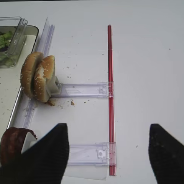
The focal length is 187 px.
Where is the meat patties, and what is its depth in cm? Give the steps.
Location: (12, 142)
Endpoints: (2, 135), (20, 151)
Size in pixels = √((20 − 2)² + (151 − 135)²) = 24 px
Physical size ≈ 3.7 cm
Distance from the camera = focal length × physical size / size in pixels = 187 × 3.7 / 24 = 28.8 cm
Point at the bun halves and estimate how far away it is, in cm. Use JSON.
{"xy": [37, 76], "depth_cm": 33.0}
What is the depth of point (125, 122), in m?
0.361
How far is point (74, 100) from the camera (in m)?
0.392
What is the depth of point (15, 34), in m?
0.447
